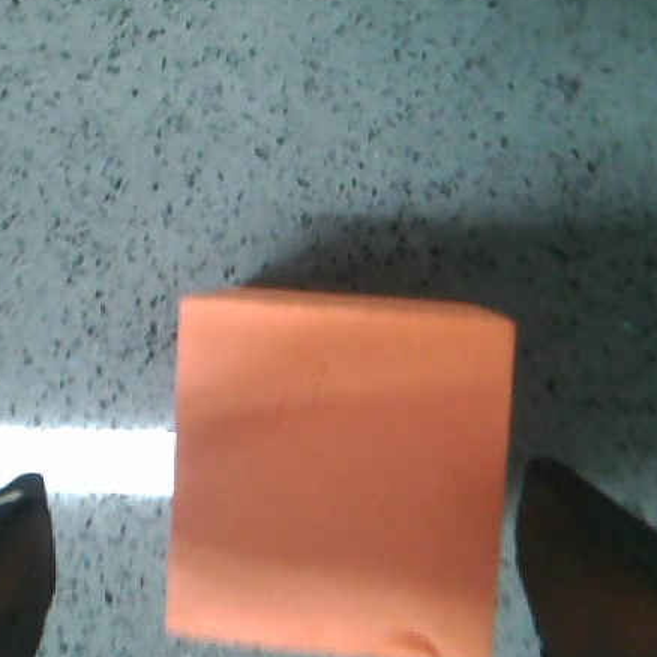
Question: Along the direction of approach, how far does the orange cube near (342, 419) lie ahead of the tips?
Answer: 2.0 centimeters.

